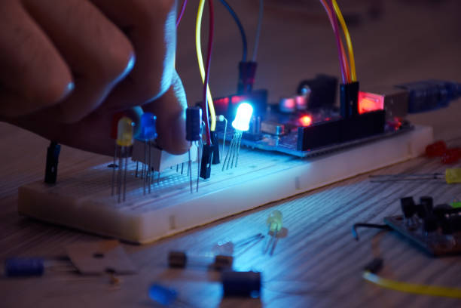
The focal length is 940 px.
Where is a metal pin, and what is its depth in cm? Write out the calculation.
Location: (120, 173)
Endpoints: (118, 202), (121, 146)
Apparent size = sqrt((121 - 118)**2 + (202 - 146)**2) = 56 px
Real size ~ 1.8 cm
Depth = focal length * real size / apparent size = 940 * 1.8 / 56 = 30.2 cm
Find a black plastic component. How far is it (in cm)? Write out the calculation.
Location: (340, 130)
Endpoints: (297, 140), (385, 120)
Apparent size = sqrt((385 - 297)**2 + (140 - 120)**2) = 90 px
Real size ~ 3.4 cm
Depth = focal length * real size / apparent size = 940 * 3.4 / 90 = 35.5 cm
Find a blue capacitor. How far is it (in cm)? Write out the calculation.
Location: (23, 267)
Endpoints: (4, 268), (44, 266)
Apparent size = sqrt((44 - 4)**2 + (268 - 266)**2) = 40 px
Real size ~ 1.1 cm
Depth = focal length * real size / apparent size = 940 * 1.1 / 40 = 25.9 cm
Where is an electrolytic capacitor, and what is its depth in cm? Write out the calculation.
Location: (193, 137)
Endpoints: (191, 192), (193, 107)
Apparent size = sqrt((193 - 191)**2 + (192 - 107)**2) = 85 px
Real size ~ 2.7 cm
Depth = focal length * real size / apparent size = 940 * 2.7 / 85 = 29.9 cm
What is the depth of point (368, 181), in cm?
34.8
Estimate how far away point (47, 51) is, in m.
0.260
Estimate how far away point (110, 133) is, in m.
0.310
